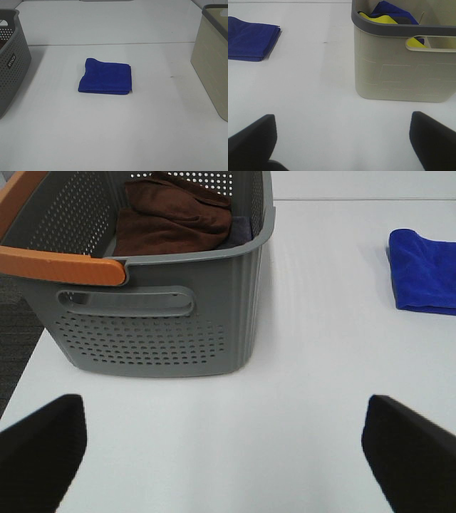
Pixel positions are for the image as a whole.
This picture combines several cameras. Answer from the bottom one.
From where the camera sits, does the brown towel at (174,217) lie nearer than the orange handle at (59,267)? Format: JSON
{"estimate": false}

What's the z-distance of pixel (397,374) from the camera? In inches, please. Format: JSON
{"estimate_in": 16.4}

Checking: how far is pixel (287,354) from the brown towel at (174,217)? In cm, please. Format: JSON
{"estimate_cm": 27.0}

